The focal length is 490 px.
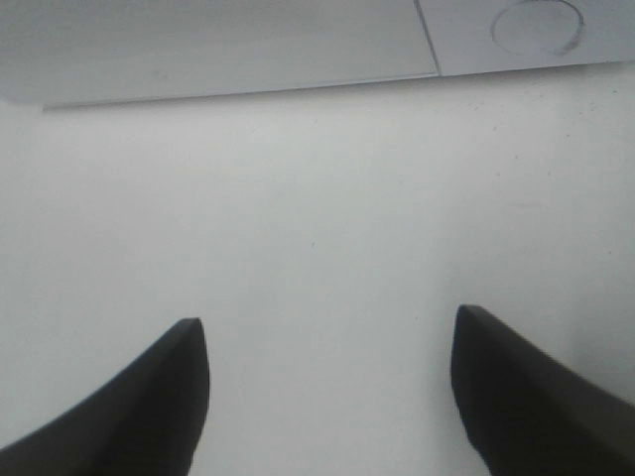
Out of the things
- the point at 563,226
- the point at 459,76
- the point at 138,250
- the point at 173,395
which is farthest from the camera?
the point at 138,250

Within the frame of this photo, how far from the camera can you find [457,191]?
0.253 m

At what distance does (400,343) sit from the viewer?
234 mm

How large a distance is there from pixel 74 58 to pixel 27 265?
0.149m

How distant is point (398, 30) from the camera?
0.772 feet

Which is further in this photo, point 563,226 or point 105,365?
point 105,365

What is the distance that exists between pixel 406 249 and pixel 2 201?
0.323 meters

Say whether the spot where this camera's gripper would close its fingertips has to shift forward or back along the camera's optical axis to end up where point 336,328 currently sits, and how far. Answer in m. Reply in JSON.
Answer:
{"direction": "forward", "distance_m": 0.130}

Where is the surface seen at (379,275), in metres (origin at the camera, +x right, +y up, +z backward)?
(0.031, -0.028, -0.250)

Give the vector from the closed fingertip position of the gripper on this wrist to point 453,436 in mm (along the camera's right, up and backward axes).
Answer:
(29, -15, 14)

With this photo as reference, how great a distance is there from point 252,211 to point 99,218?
121mm

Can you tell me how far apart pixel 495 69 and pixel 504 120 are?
0.026 meters

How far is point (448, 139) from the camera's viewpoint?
26.6 centimetres

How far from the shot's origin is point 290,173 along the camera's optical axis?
0.296m

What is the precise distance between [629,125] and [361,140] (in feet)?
0.427

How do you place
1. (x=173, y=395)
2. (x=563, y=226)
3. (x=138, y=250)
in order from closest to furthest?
(x=173, y=395) < (x=563, y=226) < (x=138, y=250)

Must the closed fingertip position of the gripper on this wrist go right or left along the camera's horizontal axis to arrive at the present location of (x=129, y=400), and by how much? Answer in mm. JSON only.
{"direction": "left", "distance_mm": 30}

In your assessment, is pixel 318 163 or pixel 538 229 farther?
pixel 318 163

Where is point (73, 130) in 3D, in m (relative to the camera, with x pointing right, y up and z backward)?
(-0.189, 0.069, -0.388)

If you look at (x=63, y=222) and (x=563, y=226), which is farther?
(x=63, y=222)

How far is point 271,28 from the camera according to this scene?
25.1 cm

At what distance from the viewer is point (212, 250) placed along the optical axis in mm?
300

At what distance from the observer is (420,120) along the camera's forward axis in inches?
10.84

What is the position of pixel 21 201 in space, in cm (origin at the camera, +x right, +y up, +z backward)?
(-22.5, 1.3, -38.1)

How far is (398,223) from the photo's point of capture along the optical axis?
0.256m

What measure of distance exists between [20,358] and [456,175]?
0.970 feet

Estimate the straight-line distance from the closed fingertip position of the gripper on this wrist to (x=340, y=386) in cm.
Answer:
13.0
